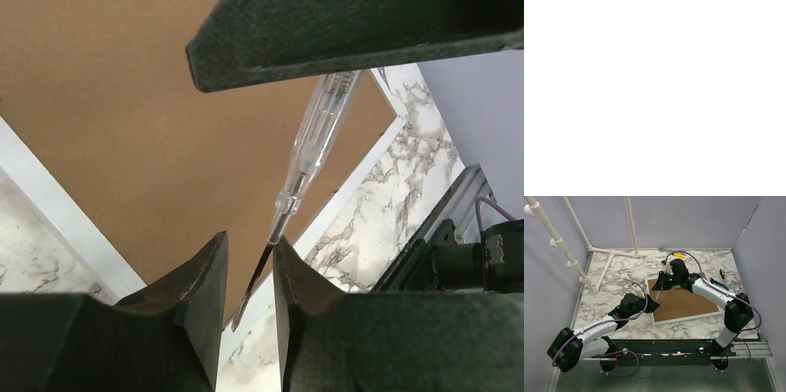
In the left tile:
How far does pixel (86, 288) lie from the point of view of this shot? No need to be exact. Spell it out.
Twenty-one centimetres.
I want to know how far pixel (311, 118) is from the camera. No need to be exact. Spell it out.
Ten centimetres.
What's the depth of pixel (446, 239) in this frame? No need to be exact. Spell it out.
Fifty centimetres.
